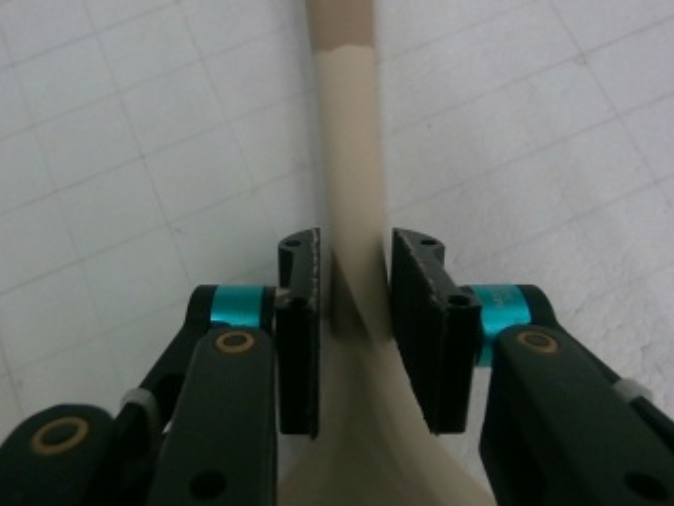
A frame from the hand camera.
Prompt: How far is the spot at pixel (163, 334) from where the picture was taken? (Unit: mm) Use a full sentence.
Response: From the lens, the spot at pixel (163, 334) is about 106mm away.

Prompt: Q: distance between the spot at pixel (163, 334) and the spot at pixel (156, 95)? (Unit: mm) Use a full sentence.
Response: The actual distance between the spot at pixel (163, 334) and the spot at pixel (156, 95) is close to 62mm.

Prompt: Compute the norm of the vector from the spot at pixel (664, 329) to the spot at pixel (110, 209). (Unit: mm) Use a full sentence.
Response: The vector from the spot at pixel (664, 329) to the spot at pixel (110, 209) has a length of 137mm.

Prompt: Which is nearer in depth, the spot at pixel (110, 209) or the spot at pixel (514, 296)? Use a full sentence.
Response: Measured from the camera, the closer of the spot at pixel (110, 209) and the spot at pixel (514, 296) is the spot at pixel (514, 296).

